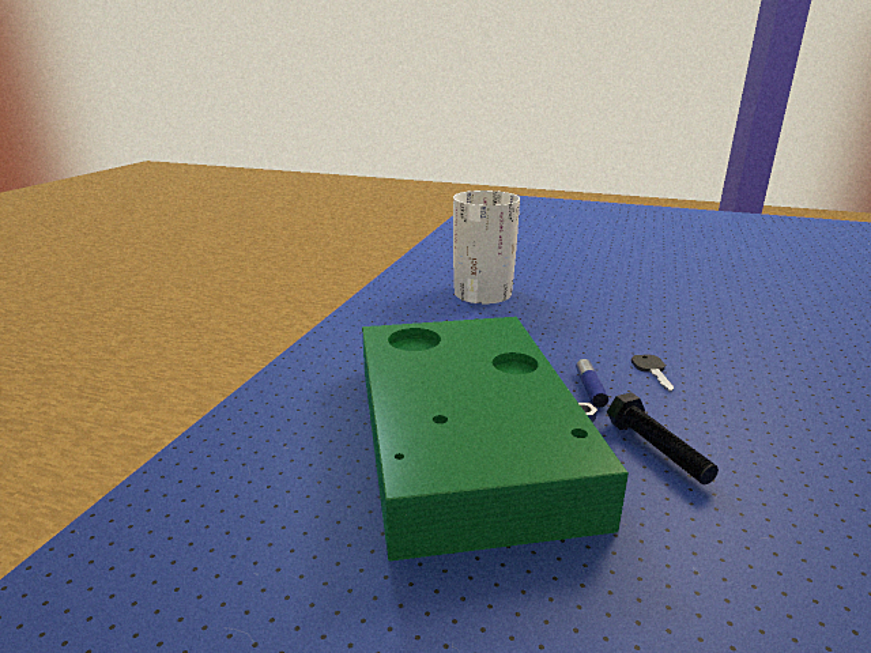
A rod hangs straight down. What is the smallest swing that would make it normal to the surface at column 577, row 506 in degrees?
Around 90°
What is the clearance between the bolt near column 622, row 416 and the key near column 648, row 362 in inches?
Around 1.6 inches
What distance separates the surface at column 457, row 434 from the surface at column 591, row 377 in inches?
Around 5.2 inches
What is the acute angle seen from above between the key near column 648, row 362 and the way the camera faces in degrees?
Around 4°
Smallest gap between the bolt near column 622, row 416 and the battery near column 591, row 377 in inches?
Around 0.5 inches
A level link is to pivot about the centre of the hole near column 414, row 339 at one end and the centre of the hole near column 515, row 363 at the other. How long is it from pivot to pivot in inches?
Around 2.6 inches
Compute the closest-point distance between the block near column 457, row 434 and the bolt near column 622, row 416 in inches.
Around 1.1 inches
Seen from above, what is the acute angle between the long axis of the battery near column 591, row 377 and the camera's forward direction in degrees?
Around 0°
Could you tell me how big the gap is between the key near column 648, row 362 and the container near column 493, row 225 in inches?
Around 5.2 inches
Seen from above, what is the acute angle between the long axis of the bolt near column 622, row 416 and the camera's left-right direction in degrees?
Around 67°
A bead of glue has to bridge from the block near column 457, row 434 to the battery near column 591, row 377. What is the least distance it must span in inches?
Around 1.1 inches
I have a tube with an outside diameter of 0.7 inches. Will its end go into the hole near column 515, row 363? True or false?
True
